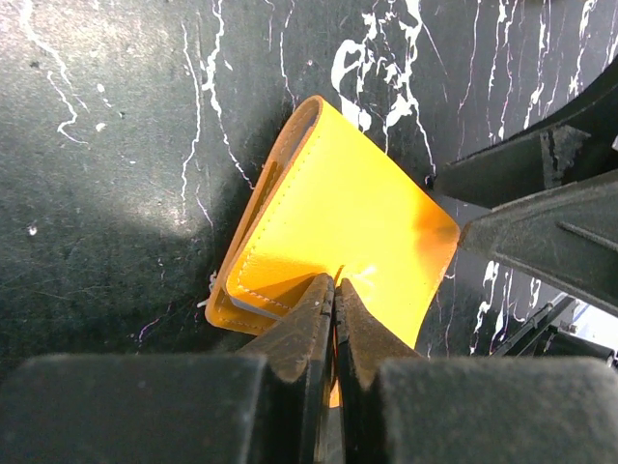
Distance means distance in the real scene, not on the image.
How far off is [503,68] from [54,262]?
0.25 m

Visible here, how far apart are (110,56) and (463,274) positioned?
0.23 m

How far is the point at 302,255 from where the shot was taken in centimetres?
13.9

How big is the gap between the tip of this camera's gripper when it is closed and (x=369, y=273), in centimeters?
1.8

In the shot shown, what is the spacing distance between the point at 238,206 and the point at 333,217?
0.104ft

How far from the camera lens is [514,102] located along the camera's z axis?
265mm

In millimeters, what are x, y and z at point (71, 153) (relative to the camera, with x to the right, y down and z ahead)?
(-57, -19, 104)

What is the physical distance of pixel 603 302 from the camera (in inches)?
6.03

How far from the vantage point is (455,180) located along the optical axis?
20.9 cm

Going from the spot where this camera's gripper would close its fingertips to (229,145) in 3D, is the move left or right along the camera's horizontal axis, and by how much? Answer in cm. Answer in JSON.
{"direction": "left", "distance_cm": 3.3}

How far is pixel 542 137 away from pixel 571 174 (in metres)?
0.03

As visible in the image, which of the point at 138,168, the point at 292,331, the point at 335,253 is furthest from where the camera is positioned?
the point at 335,253

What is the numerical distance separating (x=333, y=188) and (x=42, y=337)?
0.09 metres

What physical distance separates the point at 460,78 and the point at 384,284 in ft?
0.41

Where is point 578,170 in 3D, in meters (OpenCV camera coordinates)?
(0.138, -0.031, 0.203)

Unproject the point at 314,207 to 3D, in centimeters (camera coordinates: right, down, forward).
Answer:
(0.2, -0.8, 13.7)

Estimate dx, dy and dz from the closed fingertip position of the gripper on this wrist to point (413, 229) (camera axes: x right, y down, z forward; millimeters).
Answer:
(34, -20, 18)

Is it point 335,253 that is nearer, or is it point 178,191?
point 178,191

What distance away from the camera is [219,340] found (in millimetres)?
145

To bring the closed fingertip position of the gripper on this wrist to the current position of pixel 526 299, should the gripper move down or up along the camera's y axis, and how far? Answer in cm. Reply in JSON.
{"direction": "down", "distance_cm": 4.1}

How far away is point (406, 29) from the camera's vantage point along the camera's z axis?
0.18m

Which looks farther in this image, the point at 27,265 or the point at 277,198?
the point at 277,198

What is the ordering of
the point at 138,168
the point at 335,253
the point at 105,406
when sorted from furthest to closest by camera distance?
the point at 335,253 → the point at 138,168 → the point at 105,406

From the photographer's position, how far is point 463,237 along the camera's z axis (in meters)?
0.16

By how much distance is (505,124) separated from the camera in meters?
0.26

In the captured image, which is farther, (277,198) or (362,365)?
(277,198)

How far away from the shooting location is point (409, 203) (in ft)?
0.53
